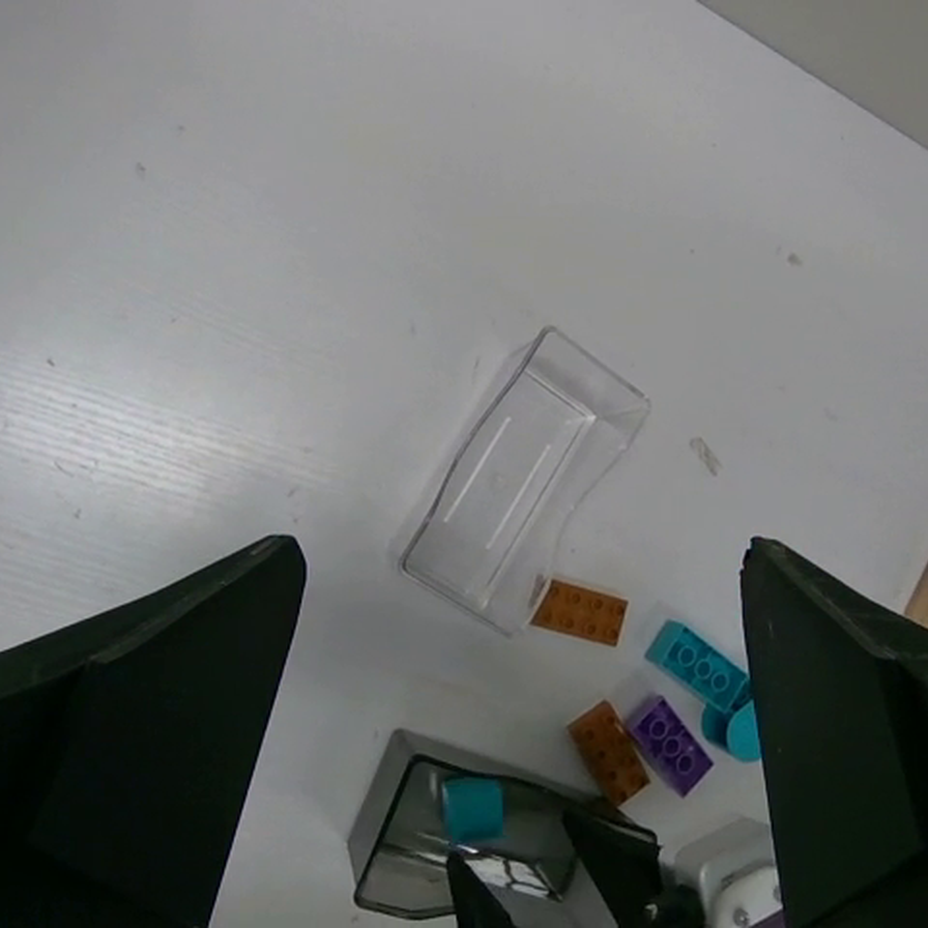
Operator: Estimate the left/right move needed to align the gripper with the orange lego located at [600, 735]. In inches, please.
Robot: 1.9 in to the right
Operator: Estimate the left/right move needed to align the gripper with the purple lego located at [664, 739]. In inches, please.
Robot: 3.5 in to the right
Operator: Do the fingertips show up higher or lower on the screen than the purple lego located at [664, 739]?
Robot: higher
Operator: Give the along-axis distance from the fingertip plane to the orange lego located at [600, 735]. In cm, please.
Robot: about 9.7 cm
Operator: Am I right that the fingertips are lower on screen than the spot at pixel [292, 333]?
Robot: yes
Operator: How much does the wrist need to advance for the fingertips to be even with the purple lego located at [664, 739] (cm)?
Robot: about 9.7 cm
